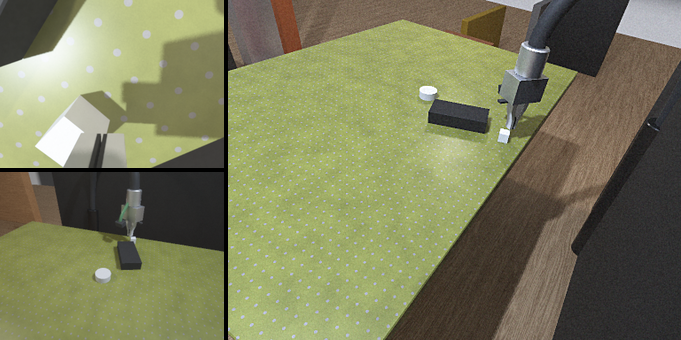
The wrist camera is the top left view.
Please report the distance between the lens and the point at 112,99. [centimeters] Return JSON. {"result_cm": 10.7}
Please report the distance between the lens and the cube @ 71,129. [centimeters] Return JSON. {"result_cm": 8.8}
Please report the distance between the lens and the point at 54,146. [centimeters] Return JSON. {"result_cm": 9.3}
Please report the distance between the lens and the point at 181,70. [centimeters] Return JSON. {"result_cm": 9.6}
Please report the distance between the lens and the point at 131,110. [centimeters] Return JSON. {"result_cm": 10.9}
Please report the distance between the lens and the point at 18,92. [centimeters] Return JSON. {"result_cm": 11.4}
